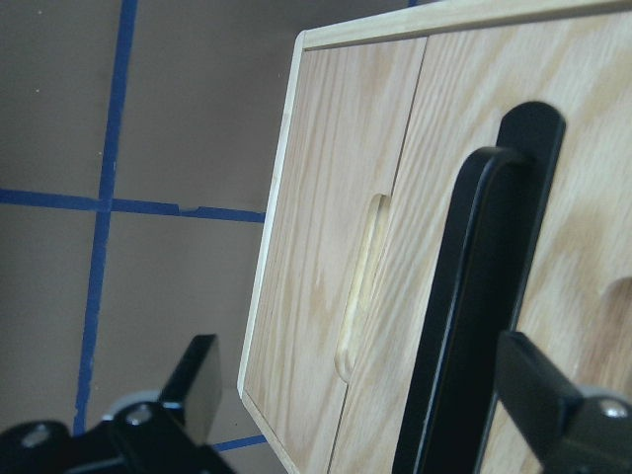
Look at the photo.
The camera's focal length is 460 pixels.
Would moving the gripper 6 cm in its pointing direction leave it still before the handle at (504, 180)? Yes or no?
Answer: No
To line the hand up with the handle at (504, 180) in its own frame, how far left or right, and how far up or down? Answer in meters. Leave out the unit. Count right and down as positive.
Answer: [0.059, -0.054]
